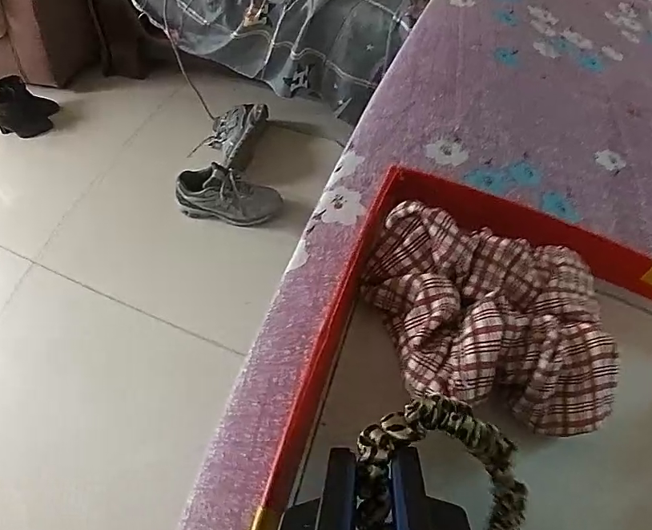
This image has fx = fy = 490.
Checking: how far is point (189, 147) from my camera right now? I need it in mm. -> Around 1303 millimetres.
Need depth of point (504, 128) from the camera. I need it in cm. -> 24.9 centimetres.
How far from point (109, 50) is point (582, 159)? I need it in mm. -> About 1613 millimetres, straight-line.
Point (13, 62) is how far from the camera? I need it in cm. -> That's 138.3 centimetres.
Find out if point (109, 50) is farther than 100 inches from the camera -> no
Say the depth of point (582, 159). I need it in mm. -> 246 millimetres.
